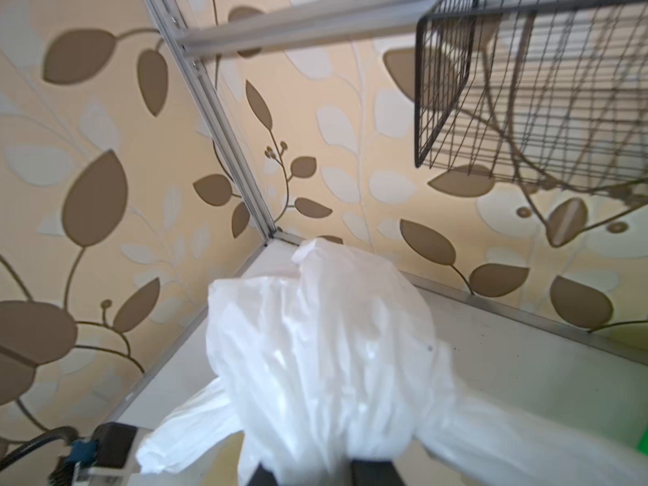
**Along the viewing direction, how far away is the spot at (145, 264)? Roughly is fine.**
roughly 527 mm

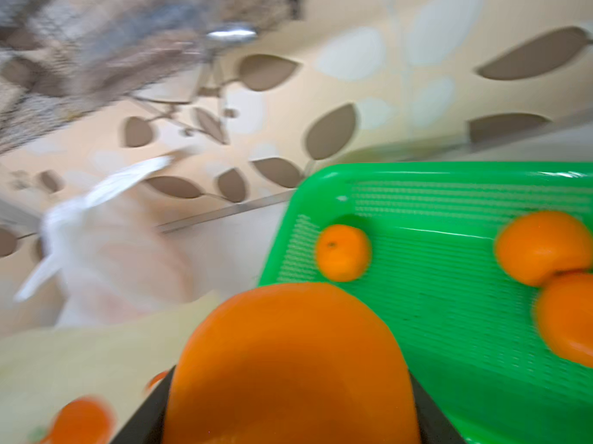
**Along the viewing direction, how far away is the spot at (353, 114)? Roughly is fine.**
roughly 423 mm

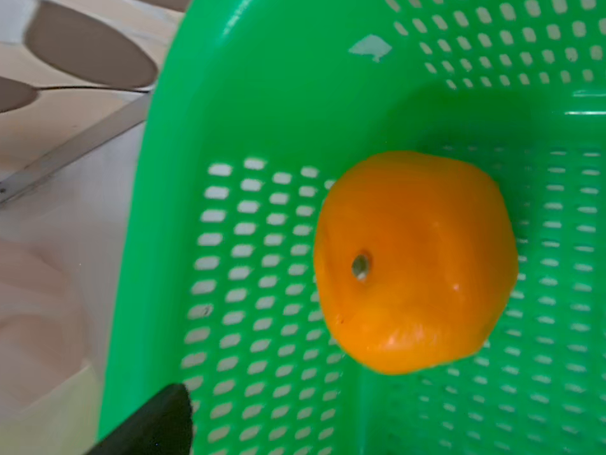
**Along the viewing direction, how far away is the spot at (570, 369)? Roughly is fine.**
roughly 146 mm

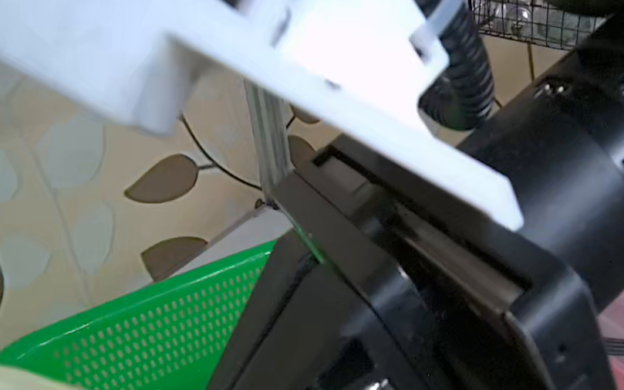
**Along the viewing direction, how far away is the spot at (92, 191)? Roughly is fine.**
roughly 681 mm

